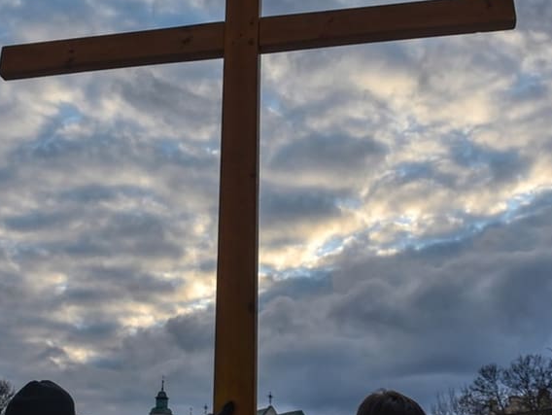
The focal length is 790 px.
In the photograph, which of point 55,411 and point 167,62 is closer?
point 55,411

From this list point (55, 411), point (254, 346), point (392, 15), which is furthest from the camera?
point (392, 15)

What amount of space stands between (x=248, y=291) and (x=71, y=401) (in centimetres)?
76

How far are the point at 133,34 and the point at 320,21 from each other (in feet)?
2.78

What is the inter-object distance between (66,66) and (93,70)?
12 cm

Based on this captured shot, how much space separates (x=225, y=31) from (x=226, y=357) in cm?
143

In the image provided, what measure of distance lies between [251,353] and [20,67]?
1.80 metres

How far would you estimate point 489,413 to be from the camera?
126 ft

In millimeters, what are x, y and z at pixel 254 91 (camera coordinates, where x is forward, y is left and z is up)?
(3249, 91, 477)

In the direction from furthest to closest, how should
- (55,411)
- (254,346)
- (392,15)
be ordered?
(392,15)
(254,346)
(55,411)

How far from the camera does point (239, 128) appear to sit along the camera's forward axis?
10.4 feet

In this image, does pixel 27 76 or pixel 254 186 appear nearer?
pixel 254 186

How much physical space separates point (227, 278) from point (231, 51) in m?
1.02

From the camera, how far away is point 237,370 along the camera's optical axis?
110 inches

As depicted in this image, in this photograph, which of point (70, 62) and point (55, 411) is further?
point (70, 62)

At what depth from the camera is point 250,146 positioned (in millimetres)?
3135

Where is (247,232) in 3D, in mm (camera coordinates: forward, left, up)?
(2983, 110, -96)

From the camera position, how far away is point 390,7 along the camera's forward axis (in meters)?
3.34

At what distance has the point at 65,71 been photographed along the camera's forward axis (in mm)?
3607

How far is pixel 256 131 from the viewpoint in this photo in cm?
317

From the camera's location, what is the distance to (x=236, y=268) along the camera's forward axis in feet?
9.63

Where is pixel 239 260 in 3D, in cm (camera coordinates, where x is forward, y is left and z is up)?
(294, 14, -20)

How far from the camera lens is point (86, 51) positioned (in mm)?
3578
